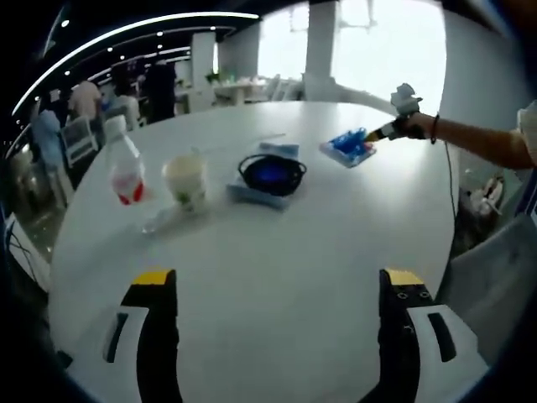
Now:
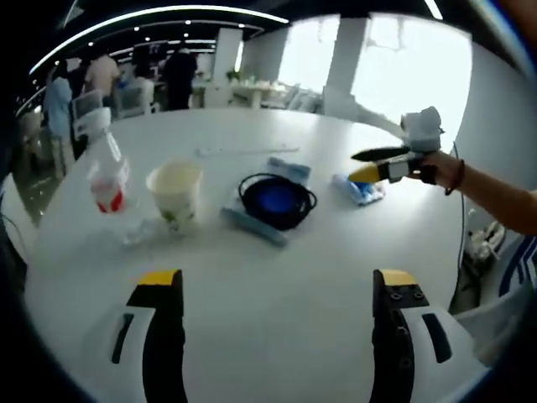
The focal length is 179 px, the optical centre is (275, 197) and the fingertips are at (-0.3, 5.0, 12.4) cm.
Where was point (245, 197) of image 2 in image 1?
[245, 175]
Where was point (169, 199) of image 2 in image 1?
[183, 182]
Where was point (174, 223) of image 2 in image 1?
[188, 205]
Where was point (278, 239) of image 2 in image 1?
[278, 203]
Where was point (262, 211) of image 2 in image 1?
[261, 184]
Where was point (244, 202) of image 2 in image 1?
[245, 179]
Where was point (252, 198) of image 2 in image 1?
[252, 175]
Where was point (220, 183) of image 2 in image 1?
[221, 169]
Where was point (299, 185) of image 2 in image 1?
[291, 160]
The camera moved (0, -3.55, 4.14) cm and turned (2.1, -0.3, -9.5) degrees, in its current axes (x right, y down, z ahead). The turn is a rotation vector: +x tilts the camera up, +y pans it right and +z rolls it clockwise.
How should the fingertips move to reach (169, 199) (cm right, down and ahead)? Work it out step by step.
In image 1: (183, 182)
Lens distortion: too large to triangulate
Depth by eye ≈ 16.5 cm
Right of the camera ≈ -11.3 cm
Down from the camera ≈ 0.3 cm
From the fingertips = (right, down, depth) - fingertips = (-11.3, 0.3, 16.5) - (-0.3, 5.0, 12.4) = (-11.0, -4.7, 4.1) cm
Is that point where the fingertips would close? no
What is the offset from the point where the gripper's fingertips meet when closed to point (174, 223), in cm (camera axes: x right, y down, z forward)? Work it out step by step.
In image 1: (188, 205)
Lens distortion: too large to triangulate
Depth by eye ≈ 19.2 cm
Right of the camera ≈ -12.5 cm
Down from the camera ≈ 3.3 cm
From the fingertips = (right, down, depth) - fingertips = (-12.5, 3.3, 19.2) - (-0.3, 5.0, 12.4) = (-12.2, -1.7, 6.8) cm
Is that point where the fingertips would close? no
